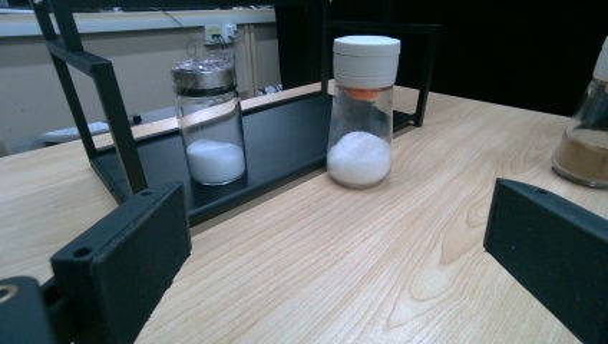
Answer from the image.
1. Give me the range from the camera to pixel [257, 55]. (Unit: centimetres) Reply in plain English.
From where the picture was taken, pixel [257, 55] is about 199.7 centimetres away.
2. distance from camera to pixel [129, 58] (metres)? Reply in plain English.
The camera is separated from pixel [129, 58] by 1.521 metres.
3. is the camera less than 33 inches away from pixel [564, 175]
yes
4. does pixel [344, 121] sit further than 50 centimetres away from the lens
no
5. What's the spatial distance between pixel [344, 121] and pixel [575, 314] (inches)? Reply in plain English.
The distance of pixel [344, 121] from pixel [575, 314] is about 11.1 inches.
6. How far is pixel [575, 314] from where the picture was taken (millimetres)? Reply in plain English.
Pixel [575, 314] is at a depth of 69 millimetres.
